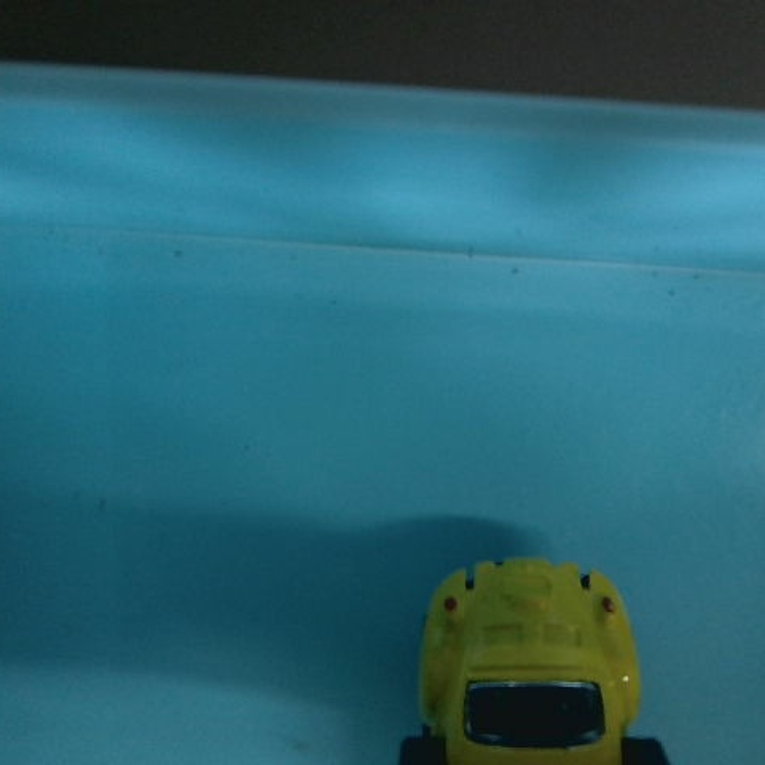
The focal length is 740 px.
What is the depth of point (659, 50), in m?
0.171
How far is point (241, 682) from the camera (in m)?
0.188
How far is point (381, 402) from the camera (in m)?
0.180
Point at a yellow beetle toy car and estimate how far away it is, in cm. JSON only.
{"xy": [529, 654], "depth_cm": 13.3}
